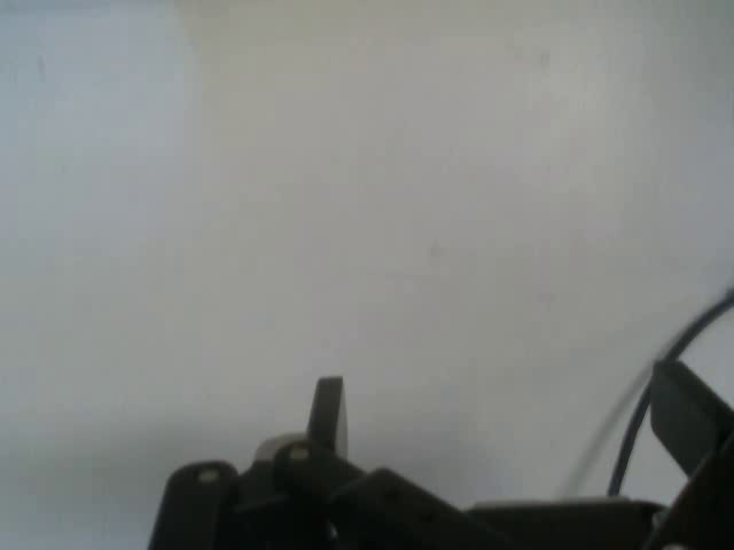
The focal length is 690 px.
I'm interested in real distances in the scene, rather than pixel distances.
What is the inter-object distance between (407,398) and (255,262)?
10.2cm

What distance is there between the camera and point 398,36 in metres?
0.345

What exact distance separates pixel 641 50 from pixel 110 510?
34.8 cm

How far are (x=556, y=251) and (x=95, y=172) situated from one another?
0.232m

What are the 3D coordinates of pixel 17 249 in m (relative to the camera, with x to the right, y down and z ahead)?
(-0.173, -0.012, 0.347)

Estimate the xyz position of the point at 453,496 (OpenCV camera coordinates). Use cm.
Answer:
(4.3, 11.2, 35.0)

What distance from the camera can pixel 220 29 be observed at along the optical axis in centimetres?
34.5

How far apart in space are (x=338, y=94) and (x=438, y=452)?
7.32 inches

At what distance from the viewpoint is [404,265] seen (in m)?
0.347

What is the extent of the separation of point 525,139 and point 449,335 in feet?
0.344

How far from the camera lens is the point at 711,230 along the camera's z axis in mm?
346

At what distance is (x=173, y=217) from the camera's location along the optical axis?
1.138 feet

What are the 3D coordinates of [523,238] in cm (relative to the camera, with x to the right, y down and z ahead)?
(7.8, -1.8, 34.7)

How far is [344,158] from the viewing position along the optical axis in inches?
13.63

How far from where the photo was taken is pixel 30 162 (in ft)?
1.137

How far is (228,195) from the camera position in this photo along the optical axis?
347 mm

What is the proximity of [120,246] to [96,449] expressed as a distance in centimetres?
10.2

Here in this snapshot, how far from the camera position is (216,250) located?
34.7cm
